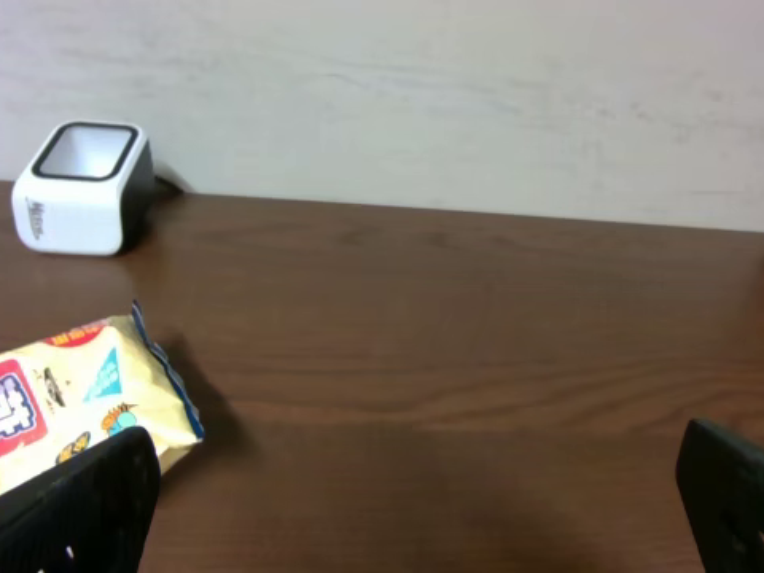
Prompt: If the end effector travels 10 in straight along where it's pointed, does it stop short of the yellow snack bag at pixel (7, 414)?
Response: no

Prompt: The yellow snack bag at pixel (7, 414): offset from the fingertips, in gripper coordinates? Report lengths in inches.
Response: Measured from the fingertips in the tool frame, the yellow snack bag at pixel (7, 414) lies 7.1 in left, 3.1 in down and 4.4 in forward.

